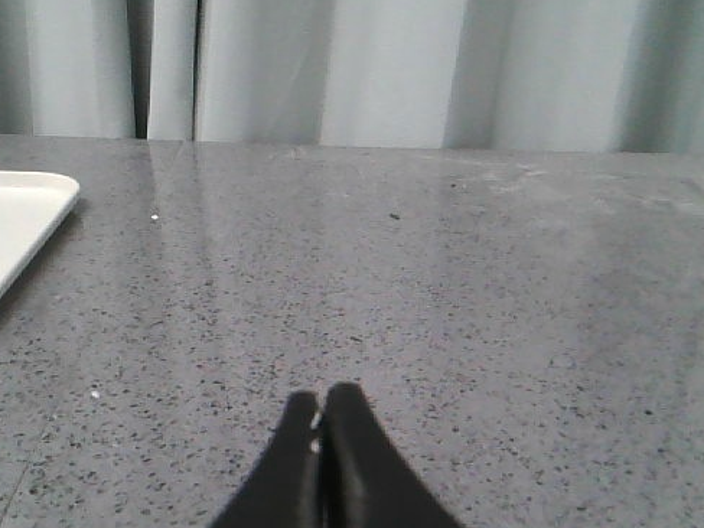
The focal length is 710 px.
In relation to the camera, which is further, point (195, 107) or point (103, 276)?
point (195, 107)

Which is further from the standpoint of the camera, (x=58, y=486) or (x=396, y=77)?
(x=396, y=77)

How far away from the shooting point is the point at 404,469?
87 mm

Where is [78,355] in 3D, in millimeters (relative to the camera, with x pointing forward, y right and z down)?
(303, -118, 39)

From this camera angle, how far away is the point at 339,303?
14.33 inches

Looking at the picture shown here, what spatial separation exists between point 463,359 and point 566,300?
0.305 ft

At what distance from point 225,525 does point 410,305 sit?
296mm

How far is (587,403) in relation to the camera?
11.73 inches

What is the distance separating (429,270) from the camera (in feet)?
1.34

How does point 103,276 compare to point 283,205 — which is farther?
point 283,205

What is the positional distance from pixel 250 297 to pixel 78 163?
0.889ft

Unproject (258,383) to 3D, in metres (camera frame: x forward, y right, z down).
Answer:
(0.294, -0.039, 0.049)

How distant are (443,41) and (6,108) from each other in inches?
16.03

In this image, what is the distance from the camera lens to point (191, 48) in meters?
0.62

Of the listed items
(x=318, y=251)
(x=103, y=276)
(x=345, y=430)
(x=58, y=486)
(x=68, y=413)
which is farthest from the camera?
(x=318, y=251)

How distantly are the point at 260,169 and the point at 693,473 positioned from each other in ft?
1.31

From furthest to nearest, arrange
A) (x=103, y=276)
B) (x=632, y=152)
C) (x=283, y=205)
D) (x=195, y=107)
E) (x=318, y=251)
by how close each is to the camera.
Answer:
(x=632, y=152)
(x=195, y=107)
(x=283, y=205)
(x=318, y=251)
(x=103, y=276)

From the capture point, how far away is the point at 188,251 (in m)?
0.41

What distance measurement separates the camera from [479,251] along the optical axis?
0.44 meters

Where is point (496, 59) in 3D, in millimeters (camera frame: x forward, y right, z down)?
(660, 133, -188)

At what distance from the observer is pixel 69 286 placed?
36.1 centimetres

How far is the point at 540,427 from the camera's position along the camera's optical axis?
28.1 centimetres

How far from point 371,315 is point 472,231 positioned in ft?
0.48
